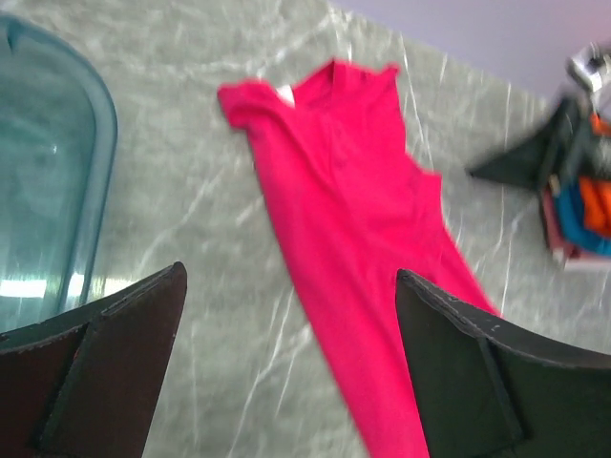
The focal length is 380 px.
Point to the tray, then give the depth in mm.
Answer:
(49, 191), 308 mm

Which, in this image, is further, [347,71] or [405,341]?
[347,71]

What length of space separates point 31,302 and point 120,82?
0.703ft

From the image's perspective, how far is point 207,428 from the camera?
1.032 ft

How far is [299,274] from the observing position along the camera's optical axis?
37.7 centimetres

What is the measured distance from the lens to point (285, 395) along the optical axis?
350mm

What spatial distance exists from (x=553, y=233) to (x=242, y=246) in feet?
1.594

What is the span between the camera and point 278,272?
1.240ft

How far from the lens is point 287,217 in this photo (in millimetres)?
381

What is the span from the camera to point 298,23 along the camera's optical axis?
1.562ft

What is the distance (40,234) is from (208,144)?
168 millimetres

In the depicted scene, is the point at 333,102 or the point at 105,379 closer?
the point at 105,379

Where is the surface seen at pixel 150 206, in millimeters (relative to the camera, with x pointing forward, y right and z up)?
(340, -141, 23)

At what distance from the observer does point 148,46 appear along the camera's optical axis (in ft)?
1.246

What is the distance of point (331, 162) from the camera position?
419 mm

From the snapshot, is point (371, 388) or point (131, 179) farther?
point (371, 388)

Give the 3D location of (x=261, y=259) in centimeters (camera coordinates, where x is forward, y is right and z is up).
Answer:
(37.4, -4.3, -2.8)

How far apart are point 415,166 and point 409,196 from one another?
0.158 ft

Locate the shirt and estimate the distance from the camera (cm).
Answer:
(362,191), 42.9 cm
